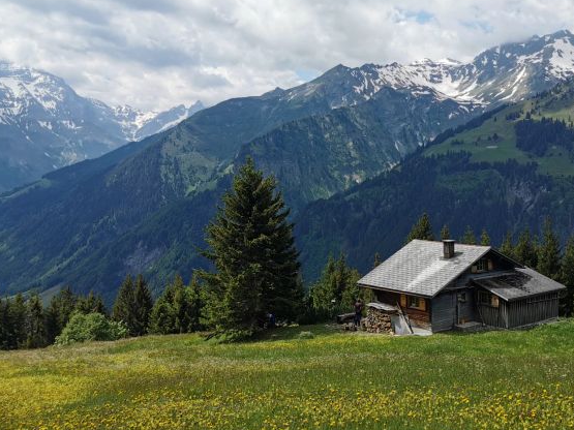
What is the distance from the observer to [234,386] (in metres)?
20.8

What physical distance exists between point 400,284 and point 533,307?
12.4 m

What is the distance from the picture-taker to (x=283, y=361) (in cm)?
2852

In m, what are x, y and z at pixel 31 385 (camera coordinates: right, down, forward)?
(-11.82, 7.96, 25.75)

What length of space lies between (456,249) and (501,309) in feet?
25.0

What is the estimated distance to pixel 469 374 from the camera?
64.7ft

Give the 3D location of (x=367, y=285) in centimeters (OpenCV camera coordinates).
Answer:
(764, 667, 4809)

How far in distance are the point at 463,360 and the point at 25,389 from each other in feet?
65.8

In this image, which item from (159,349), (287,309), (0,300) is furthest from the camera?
(0,300)

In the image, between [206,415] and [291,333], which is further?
[291,333]

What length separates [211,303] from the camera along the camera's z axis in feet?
156

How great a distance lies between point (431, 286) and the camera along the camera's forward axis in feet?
141

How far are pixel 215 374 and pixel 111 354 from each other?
65.3ft

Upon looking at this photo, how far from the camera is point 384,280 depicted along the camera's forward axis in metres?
47.7

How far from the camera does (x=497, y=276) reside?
1865 inches

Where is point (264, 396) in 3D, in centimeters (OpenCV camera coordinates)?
(-75, 635, 1835)

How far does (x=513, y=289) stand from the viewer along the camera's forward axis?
1753 inches

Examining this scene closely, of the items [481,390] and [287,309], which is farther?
[287,309]

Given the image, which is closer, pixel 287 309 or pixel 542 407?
pixel 542 407

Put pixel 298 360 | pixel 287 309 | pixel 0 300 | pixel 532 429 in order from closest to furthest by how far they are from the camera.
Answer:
1. pixel 532 429
2. pixel 298 360
3. pixel 287 309
4. pixel 0 300

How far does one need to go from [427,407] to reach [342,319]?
35.7 m

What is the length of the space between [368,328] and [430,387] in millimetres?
28834

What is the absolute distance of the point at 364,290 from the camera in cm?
6938
